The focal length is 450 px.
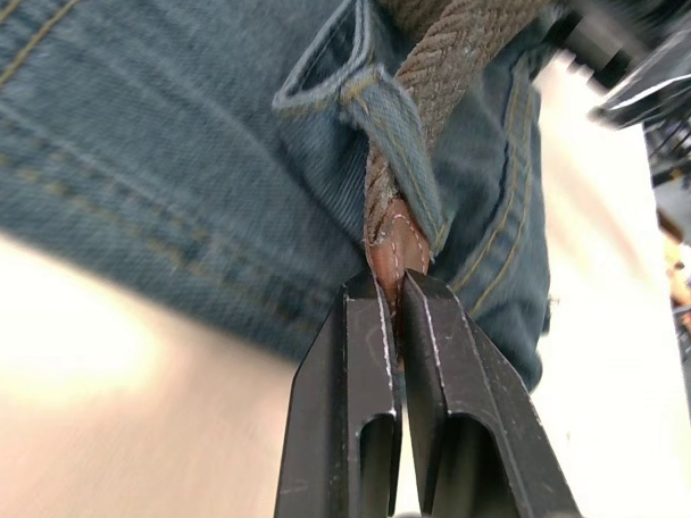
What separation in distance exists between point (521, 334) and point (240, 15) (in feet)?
0.419

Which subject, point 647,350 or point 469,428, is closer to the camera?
point 469,428

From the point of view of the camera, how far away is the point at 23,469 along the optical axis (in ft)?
0.234

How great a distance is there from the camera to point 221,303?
9.5 cm

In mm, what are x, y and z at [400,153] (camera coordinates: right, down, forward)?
(11, -21, 89)

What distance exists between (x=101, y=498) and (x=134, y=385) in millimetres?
19

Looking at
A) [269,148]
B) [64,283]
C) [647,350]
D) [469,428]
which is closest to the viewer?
[469,428]

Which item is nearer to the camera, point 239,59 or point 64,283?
point 64,283

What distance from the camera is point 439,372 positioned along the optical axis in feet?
0.209

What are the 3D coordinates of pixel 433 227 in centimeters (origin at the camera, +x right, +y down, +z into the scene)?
(1.9, -0.7, 9.7)

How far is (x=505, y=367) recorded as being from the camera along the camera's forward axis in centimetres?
6.6

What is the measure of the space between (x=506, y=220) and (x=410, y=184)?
85 millimetres

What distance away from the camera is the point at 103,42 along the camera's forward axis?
9.2cm

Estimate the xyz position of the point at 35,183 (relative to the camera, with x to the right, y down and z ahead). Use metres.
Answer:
(-0.056, -0.014, 0.080)

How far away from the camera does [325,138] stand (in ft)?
0.359

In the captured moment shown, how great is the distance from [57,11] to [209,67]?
0.030m

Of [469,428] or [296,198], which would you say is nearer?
[469,428]

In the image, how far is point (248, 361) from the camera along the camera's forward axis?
0.095m

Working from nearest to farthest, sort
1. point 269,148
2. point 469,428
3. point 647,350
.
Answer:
point 469,428, point 269,148, point 647,350

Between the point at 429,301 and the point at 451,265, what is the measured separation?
67 mm

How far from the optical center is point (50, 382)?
0.077m

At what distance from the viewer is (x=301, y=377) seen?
0.219ft

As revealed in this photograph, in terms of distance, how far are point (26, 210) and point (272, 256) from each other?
0.046m
